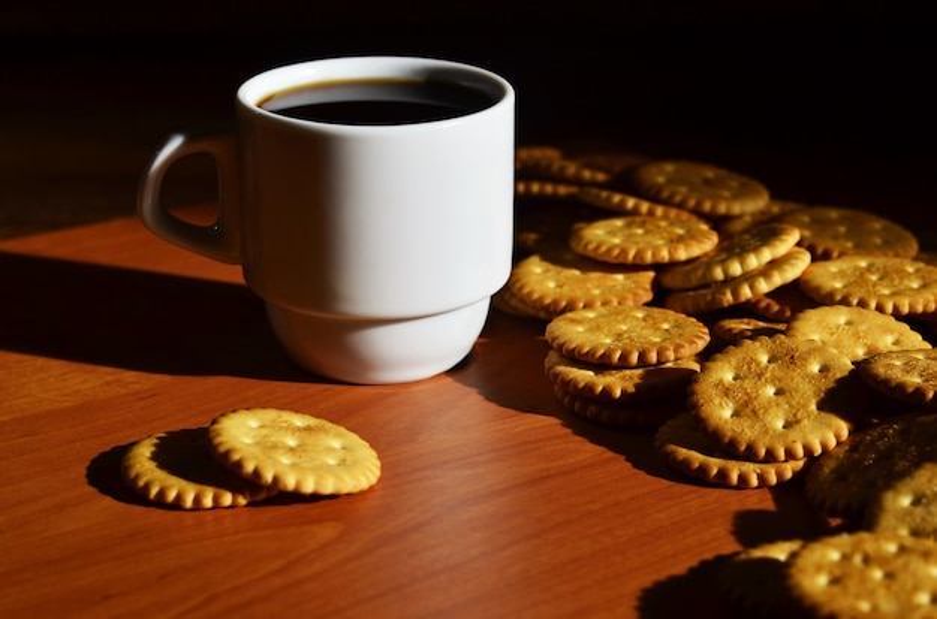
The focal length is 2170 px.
Looking through the camera, the stack of cracker seen at x=250, y=459 is about 556 mm away.
Looking through the camera, the cup rim is about 651 mm away.
Looking through the camera, the round cracker seen at x=776, y=398 is about 598 mm away.
Looking through the camera, the white coffee cup is about 604 mm away.
Looking through the camera, the black coffee is about 633 mm away.
Looking through the camera, the point at x=521, y=441 is about 607 mm away.
The Euclidean distance from the black coffee seen at x=377, y=100 to the cup rim seen at x=368, y=71 measures 21 mm.
The depth at the point at x=771, y=387 is 603 mm.
